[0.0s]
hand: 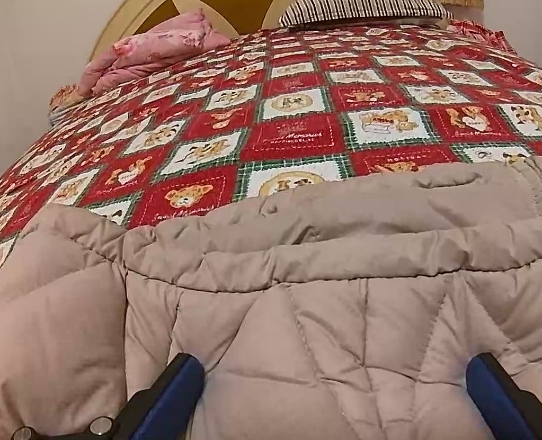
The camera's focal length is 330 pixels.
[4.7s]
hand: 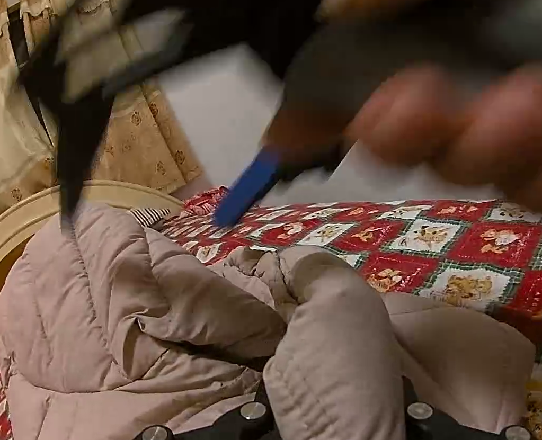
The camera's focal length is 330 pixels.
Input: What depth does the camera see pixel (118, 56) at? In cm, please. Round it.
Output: 9
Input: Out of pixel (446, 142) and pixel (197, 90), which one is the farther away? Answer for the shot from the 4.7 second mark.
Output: pixel (197, 90)
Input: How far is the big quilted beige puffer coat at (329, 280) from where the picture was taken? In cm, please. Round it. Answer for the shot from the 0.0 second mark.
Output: 11
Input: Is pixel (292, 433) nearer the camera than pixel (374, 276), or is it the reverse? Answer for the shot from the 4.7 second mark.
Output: pixel (292, 433)
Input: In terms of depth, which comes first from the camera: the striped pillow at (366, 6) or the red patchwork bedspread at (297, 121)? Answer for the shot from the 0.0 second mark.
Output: red patchwork bedspread
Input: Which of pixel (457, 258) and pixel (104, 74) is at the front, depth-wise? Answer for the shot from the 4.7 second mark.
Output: pixel (104, 74)
